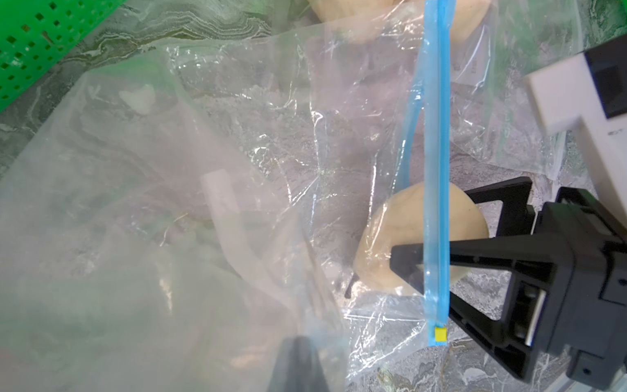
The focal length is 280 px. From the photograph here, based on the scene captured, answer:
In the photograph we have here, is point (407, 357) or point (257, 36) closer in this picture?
point (257, 36)

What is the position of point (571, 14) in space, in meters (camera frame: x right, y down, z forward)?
(0.288, -0.191, 0.325)

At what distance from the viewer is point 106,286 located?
169mm

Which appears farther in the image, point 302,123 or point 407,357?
point 407,357

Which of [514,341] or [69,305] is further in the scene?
[69,305]

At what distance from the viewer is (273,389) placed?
0.232ft

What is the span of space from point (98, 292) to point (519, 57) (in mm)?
419

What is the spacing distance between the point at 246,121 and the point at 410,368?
0.793 ft

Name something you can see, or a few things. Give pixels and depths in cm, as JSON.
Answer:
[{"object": "bag", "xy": [248, 144], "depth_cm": 19.9}]

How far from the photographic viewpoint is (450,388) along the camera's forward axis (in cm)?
26.6

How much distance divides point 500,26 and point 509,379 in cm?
33.4

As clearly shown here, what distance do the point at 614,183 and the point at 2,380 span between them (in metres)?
0.339

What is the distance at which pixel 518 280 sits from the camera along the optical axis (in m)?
0.136

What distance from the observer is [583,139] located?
142 mm

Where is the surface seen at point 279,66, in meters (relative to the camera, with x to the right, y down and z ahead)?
(-0.027, -0.092, 0.207)

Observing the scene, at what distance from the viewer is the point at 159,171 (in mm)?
179

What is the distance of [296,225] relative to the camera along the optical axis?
21.1 cm

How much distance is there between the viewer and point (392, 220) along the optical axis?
0.186 meters
